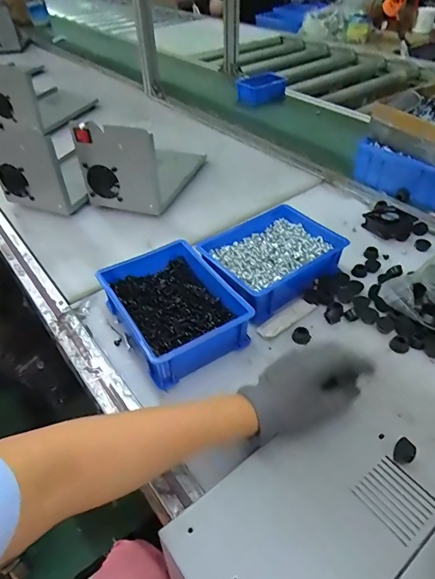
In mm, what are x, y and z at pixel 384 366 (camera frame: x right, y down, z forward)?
(217, 100, 511)

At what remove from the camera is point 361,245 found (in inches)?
26.88

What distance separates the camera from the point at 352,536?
0.356 meters

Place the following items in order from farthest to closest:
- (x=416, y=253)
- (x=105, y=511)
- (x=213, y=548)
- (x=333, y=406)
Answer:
(x=105, y=511) → (x=416, y=253) → (x=333, y=406) → (x=213, y=548)

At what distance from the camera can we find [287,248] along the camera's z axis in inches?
24.97

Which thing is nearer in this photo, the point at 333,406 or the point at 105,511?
the point at 333,406

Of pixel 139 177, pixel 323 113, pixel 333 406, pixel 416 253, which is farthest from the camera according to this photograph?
pixel 323 113

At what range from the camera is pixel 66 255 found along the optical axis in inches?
29.28

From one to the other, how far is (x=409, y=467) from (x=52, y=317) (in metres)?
0.504

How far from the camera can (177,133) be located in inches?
43.73

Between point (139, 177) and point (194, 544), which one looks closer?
point (194, 544)

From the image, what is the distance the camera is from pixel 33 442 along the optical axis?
0.317 meters

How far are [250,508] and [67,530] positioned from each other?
87.3 cm

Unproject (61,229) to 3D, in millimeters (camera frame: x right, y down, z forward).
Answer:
(-298, -115, 749)

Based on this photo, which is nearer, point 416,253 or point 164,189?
point 416,253

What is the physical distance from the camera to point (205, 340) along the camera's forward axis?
471 millimetres

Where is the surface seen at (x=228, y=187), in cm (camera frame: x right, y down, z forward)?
(2.4, -22.8, 88.1)

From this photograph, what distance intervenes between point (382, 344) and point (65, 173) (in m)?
0.788

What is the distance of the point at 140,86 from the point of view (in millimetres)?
1352

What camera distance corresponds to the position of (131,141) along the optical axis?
2.222ft

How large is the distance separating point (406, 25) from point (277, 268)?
2.046 m

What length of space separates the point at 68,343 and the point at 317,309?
1.180 feet

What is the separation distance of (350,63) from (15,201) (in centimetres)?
152.8
